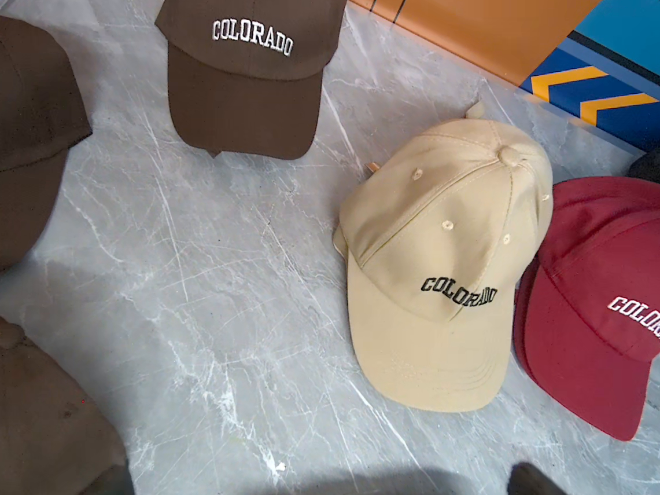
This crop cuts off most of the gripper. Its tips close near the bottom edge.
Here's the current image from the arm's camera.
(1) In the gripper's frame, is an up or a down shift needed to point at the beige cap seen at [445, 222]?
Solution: down
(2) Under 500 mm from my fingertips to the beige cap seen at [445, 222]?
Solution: yes
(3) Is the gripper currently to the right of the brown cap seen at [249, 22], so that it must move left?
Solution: yes
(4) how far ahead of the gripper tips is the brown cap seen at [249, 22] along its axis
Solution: 352 mm
